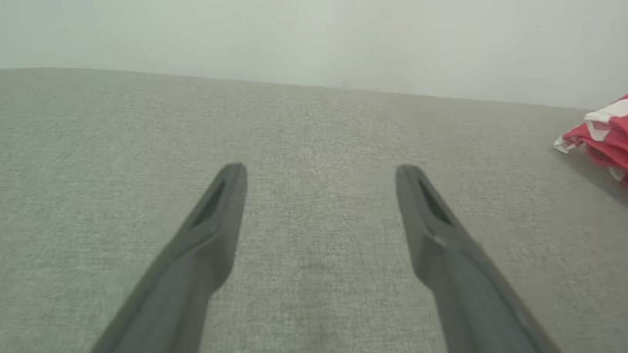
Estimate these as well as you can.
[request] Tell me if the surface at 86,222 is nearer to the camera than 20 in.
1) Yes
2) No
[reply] 1
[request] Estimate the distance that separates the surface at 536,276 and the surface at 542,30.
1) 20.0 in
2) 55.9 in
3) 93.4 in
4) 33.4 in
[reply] 1
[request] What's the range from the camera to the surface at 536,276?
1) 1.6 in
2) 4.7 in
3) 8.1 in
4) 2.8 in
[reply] 3
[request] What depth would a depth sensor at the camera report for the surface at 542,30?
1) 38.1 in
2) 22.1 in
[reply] 2
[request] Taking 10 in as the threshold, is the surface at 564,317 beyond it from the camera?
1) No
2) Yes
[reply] 1
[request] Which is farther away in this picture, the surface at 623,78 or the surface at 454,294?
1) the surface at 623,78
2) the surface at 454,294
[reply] 1
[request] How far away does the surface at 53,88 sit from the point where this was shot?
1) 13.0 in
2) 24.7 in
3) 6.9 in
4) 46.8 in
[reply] 1
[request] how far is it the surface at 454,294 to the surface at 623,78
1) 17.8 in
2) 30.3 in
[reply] 2
